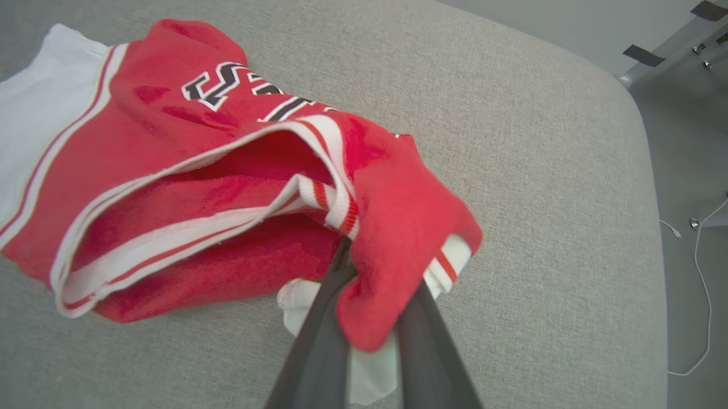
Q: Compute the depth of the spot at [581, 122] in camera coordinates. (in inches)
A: 10.5 in.
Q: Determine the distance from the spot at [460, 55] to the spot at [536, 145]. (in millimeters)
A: 113 mm.
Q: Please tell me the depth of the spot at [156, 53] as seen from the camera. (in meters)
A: 0.184 m.
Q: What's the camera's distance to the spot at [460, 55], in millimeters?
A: 271 mm.
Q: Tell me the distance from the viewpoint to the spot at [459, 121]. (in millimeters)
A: 239 mm.
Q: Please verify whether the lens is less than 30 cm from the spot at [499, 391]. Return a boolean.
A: True
